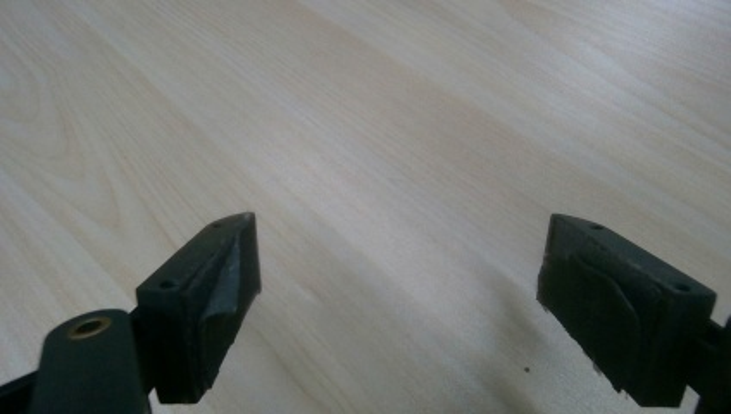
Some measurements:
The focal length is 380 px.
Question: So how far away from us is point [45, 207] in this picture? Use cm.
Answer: ~14.1 cm

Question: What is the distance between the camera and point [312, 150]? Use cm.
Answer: ~14.6 cm

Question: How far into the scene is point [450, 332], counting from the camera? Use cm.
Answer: ~11.3 cm

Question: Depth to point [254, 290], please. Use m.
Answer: ~0.115 m

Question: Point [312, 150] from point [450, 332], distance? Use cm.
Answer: ~8.2 cm

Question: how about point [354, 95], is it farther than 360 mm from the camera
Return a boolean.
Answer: False

